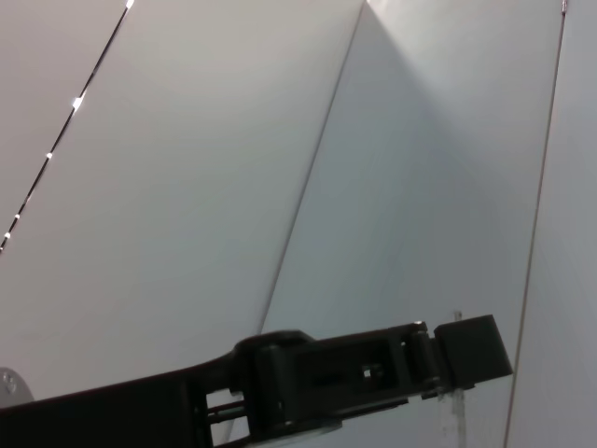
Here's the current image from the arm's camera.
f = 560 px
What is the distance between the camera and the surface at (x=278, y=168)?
90.2 centimeters
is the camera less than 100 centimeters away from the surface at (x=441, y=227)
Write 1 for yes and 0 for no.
1
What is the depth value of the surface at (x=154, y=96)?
79.1 centimeters
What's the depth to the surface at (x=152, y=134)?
78.1 centimeters
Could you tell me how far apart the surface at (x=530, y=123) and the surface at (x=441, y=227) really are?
15.1 centimeters
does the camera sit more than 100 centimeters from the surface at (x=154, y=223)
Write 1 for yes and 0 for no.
0
